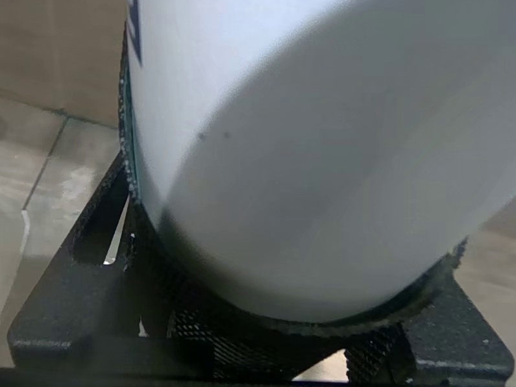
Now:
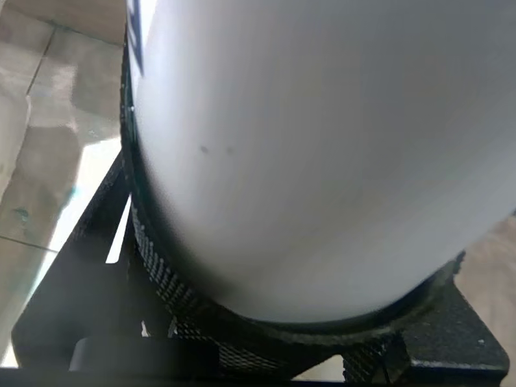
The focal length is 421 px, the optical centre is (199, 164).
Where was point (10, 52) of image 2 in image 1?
[2, 152]
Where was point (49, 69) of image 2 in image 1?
[57, 173]
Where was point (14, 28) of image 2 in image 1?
[10, 121]
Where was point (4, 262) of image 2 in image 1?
out of view
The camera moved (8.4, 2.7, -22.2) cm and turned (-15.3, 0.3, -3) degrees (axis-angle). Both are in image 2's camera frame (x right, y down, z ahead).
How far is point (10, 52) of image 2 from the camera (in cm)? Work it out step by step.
Match in image 1: (2, 152)
Lens distortion: small
Corrected for the turn = (2, 152) rotated by (15.3, -0.3, 3) degrees = (-6, 25)
Parallax in y = 25 - 52 = -27 px
Pixels from centre = 25 - 164 = -139 px
Depth = (focal length × move down - pixels from centre × move ahead) / parallax = (421 × 2.7 - (-139) × (-22.2)) / (-27) = (1136.7 - 3085.8) / (-27) = -1949.1 / (-27) = 72.2 cm
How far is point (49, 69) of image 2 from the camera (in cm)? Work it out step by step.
Match in image 1: (57, 173)
Lens distortion: small
Corrected for the turn = (57, 173) rotated by (15.3, -0.3, 3) degrees = (53, 50)
Parallax in y = 50 - 69 = -19 px
Pixels from centre = 50 - 164 = -114 px
Depth = (focal length × move down - pixels from centre × move ahead) / parallax = (421 × 2.7 - (-114) × (-22.2)) / (-19) = (1136.7 - 2530.8) / (-19) = -1394.1 / (-19) = 73.4 cm
